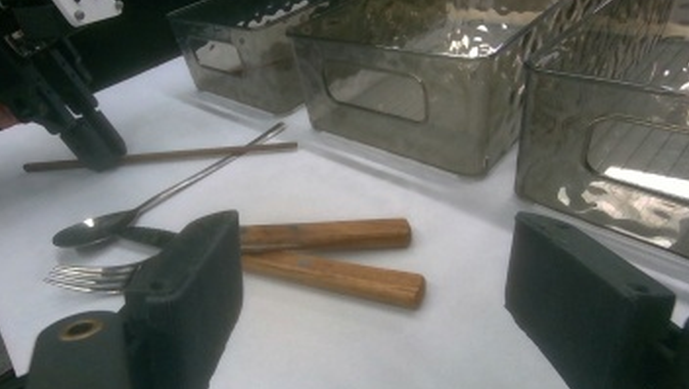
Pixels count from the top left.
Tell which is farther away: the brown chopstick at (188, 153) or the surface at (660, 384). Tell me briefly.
The brown chopstick at (188, 153), by depth.
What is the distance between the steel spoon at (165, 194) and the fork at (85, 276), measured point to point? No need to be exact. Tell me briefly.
About 8 centimeters apart.
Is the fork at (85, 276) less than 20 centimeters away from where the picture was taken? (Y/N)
N.
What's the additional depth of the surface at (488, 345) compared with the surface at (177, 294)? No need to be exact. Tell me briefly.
11 centimeters, approximately.
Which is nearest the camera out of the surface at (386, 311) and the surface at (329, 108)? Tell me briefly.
The surface at (386, 311), by the look of it.
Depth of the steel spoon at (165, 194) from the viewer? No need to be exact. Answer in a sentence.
That's 31 centimeters.
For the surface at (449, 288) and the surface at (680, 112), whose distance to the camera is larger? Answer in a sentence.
The surface at (449, 288) is farther.
